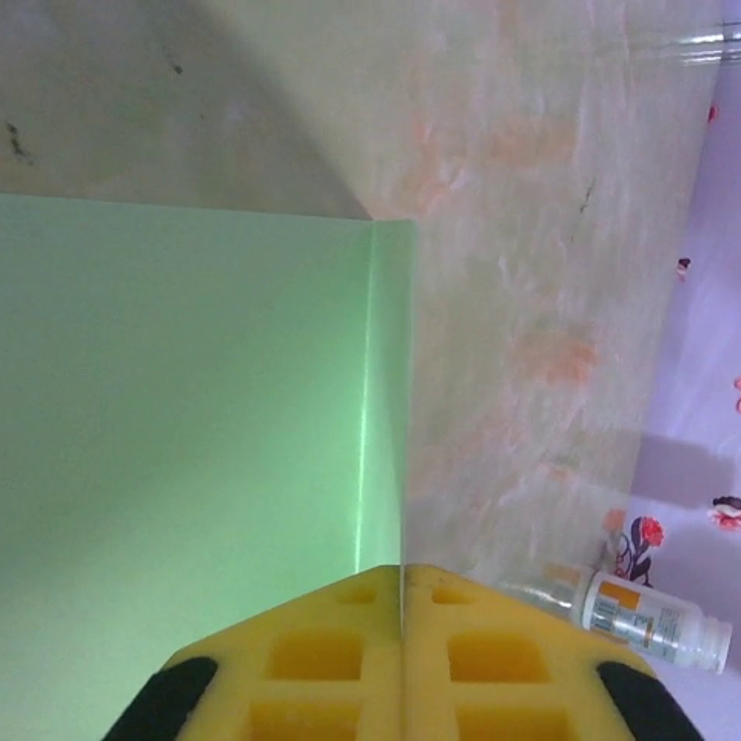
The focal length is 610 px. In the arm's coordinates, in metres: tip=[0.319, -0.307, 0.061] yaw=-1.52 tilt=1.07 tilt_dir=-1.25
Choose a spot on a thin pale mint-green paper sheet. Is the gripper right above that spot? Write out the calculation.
Thin pale mint-green paper sheet: at (169, 386)
Where the gripper would land: (199, 490)
Offset right in the picture ≈ -0.006 m
Offset up in the picture ≈ 0.023 m
Picture right, in the arm's axes = (cos(yaw), sin(yaw)) = (cos(-1.52), sin(-1.52)) = (0.051, -0.999)
Picture up, in the arm's axes = (-sin(yaw), cos(yaw)) = (0.999, 0.051)
Move = offset right · picture right + offset up · picture up = -0.006 · (0.051, -0.999) + 0.023 · (0.999, 0.051) = (0.023, 0.007) m
New position = tip + move = (0.319, -0.307) + (0.023, 0.007) = (0.342, -0.300) m
Distance to move = √(0.023² + 0.007²) = 0.024 m
Lined up (within 0.02 m)? 0.024 ≥ 0.02, so no
